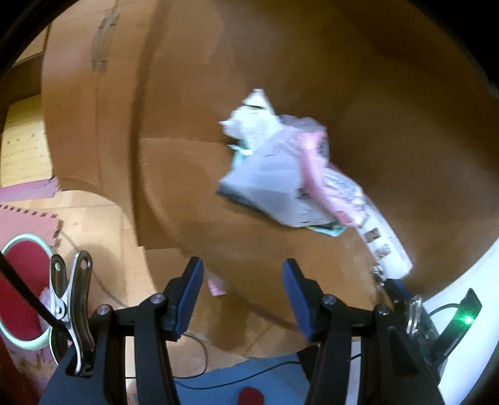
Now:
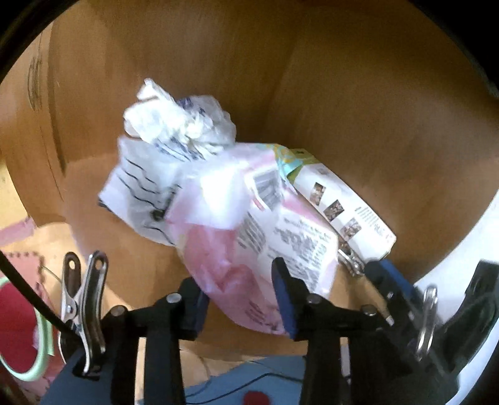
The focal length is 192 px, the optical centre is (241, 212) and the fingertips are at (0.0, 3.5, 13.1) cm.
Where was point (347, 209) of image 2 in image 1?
[383, 236]
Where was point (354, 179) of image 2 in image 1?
[390, 213]
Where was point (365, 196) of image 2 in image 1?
[396, 228]
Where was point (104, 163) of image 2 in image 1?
[179, 147]
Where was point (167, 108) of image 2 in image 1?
[271, 120]
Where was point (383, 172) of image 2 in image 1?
[413, 211]
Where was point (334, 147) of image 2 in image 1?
[380, 184]
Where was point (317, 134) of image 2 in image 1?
[368, 170]
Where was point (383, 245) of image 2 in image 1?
[403, 268]
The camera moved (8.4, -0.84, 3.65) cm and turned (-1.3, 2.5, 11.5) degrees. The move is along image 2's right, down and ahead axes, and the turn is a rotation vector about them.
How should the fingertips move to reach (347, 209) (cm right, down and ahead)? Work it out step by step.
Match in image 1: (383, 236)
Lens distortion: too large to triangulate
Depth ≈ 21.4 cm
Right of the camera ≈ 13.3 cm
Down from the camera ≈ -0.5 cm
Offset = (right, down, depth) − fingertips = (13.3, -0.5, 21.4) − (0.0, 3.5, 13.1) = (13.3, -4.0, 8.3) cm
Between the fingers? no
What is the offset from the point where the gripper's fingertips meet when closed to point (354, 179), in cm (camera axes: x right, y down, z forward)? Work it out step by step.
Match in image 1: (390, 213)
Lens distortion: too large to triangulate
Depth ≈ 24.3 cm
Right of the camera ≈ 16.6 cm
Down from the camera ≈ -4.9 cm
Offset = (right, down, depth) − fingertips = (16.6, -4.9, 24.3) − (0.0, 3.5, 13.1) = (16.6, -8.4, 11.2) cm
Between the fingers? no
